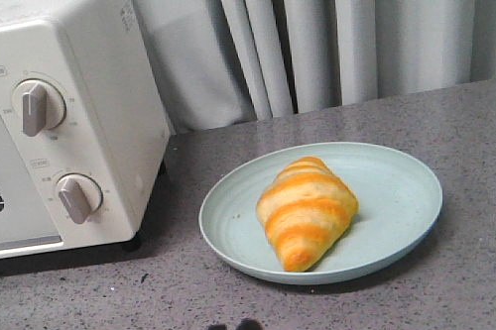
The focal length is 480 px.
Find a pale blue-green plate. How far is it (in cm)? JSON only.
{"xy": [397, 190], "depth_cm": 42.9}
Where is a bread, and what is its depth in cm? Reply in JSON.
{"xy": [307, 208], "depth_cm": 37.3}
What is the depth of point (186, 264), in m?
0.41
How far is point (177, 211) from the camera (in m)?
0.49
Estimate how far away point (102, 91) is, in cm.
38.2
